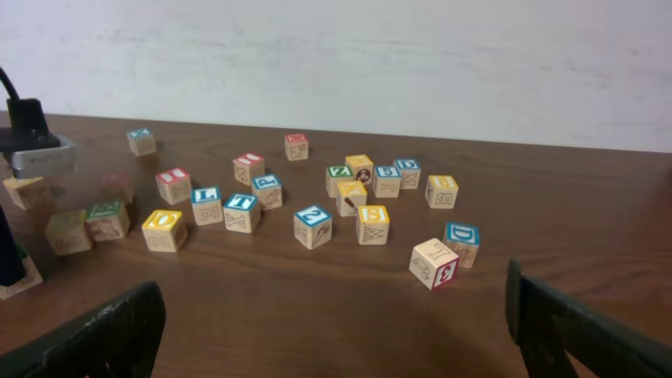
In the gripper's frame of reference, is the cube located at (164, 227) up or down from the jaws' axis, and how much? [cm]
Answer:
down: 9.8 centimeters
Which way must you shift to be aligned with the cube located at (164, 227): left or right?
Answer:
left
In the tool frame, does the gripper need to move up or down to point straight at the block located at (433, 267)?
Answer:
down
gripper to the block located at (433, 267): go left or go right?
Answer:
right
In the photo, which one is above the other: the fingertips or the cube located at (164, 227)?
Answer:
the cube located at (164, 227)
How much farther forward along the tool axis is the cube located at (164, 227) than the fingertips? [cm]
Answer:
20.7 centimeters
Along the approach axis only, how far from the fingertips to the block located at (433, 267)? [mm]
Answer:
168 millimeters
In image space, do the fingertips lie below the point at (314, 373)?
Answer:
no
